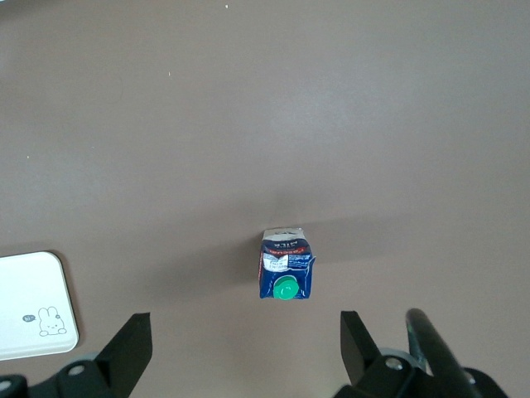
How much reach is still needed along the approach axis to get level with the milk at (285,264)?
about 250 mm

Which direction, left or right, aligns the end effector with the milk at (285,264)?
right

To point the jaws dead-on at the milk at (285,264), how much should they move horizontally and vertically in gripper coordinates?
37 mm to the right, then 54 mm down

